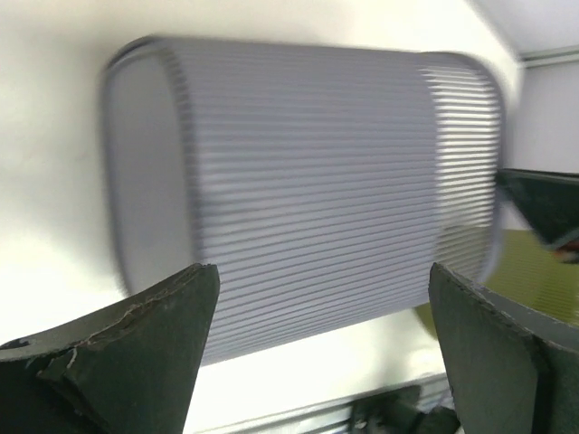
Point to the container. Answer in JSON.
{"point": [316, 181]}
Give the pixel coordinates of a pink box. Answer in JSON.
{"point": null}
